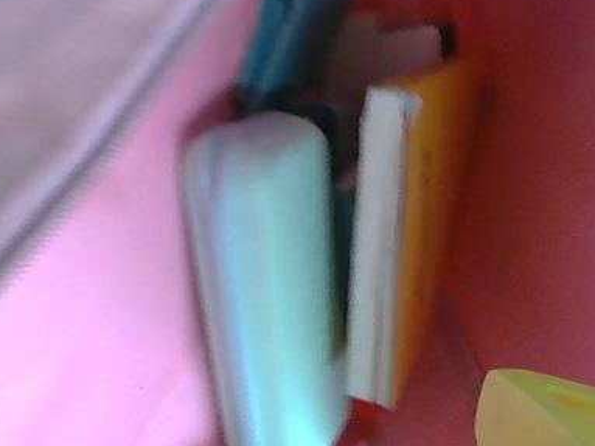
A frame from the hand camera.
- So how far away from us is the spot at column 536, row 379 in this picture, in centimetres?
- 9.1 cm
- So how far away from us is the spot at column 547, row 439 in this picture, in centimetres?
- 8.2 cm
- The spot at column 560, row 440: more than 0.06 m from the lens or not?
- yes
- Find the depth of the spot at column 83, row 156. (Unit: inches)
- 5.4 in
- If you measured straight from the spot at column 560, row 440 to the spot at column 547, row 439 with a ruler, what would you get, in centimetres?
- 0.3 cm
